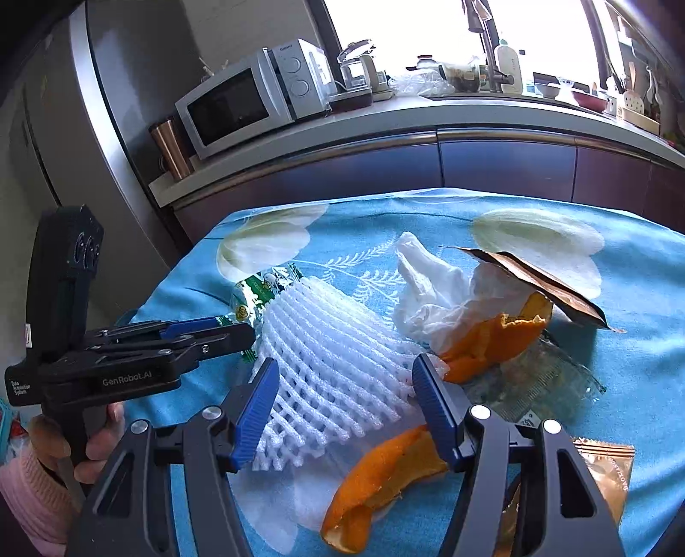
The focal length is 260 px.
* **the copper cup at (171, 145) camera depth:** 53.0cm
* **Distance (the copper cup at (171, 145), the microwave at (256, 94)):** 27.9cm
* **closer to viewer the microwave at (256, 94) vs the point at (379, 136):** the point at (379, 136)
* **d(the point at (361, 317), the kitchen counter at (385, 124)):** 44.0cm
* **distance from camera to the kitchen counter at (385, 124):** 42.6cm
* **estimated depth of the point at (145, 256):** 65.1cm
